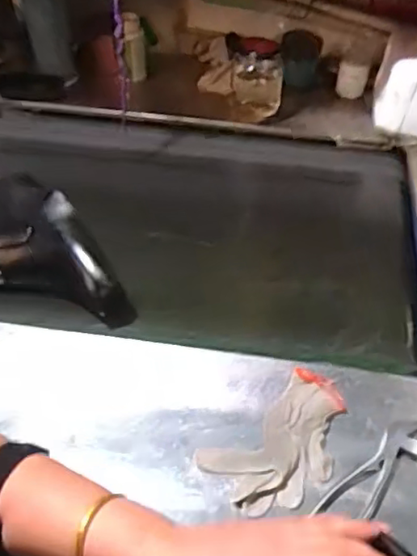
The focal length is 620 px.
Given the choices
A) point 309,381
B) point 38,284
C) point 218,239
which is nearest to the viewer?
point 309,381

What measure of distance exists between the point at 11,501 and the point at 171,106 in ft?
2.62

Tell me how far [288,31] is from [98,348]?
73.0cm

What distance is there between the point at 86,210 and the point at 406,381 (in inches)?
20.77

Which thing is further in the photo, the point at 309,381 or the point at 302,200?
the point at 302,200

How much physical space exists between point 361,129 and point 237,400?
584 millimetres

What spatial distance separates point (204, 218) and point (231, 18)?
0.42m

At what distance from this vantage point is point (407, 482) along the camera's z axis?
1.991 ft

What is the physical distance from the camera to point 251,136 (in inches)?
40.92

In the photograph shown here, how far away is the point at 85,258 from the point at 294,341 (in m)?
0.28

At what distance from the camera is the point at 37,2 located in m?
1.01

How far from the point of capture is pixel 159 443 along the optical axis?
2.066 ft

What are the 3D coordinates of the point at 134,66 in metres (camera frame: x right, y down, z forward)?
(-0.132, -0.377, 1.136)

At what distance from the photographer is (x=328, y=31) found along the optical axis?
1132 mm

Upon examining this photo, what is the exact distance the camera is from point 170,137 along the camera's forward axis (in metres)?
1.04

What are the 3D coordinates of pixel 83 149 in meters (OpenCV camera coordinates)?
(-0.200, -0.204, 1.010)

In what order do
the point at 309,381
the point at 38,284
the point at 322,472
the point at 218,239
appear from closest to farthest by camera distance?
the point at 322,472
the point at 309,381
the point at 38,284
the point at 218,239

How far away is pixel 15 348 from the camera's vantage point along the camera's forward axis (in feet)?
2.34

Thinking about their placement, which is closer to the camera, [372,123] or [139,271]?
[139,271]

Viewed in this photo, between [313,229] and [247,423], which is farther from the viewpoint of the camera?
[313,229]

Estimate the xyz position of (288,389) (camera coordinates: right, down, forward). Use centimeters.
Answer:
(8.8, 12.3, 66.6)

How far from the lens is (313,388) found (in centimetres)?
67.0

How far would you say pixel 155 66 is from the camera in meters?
1.19
